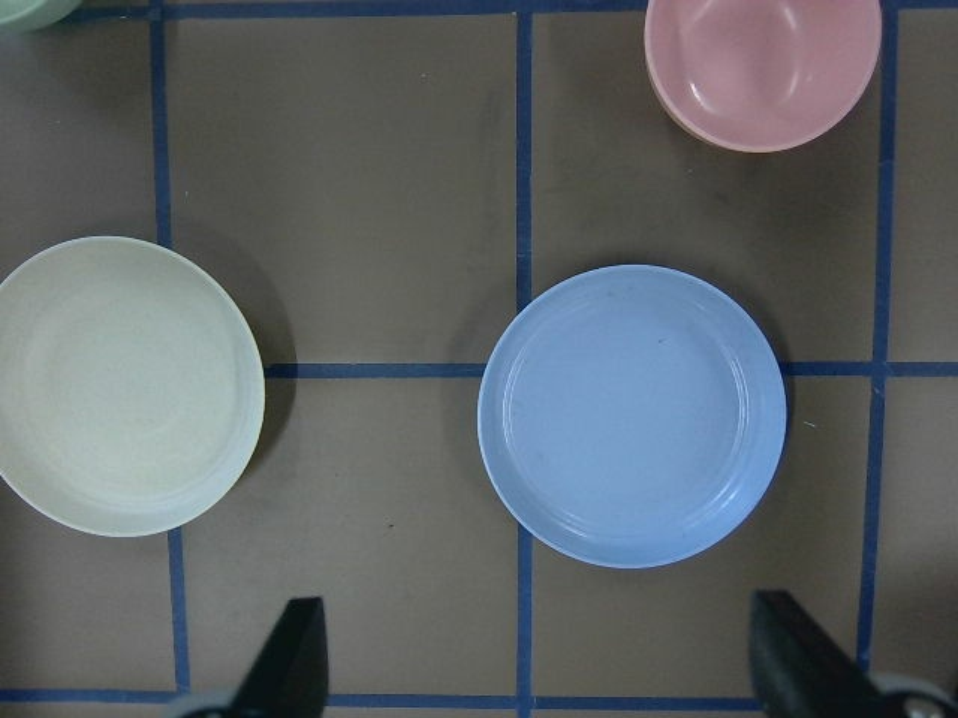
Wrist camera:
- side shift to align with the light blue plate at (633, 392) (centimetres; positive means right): +9.1
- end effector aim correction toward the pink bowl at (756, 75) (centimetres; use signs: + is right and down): +16.7, -21.0
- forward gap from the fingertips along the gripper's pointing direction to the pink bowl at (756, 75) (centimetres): 32.2
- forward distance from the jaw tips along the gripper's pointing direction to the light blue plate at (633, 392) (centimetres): 31.8
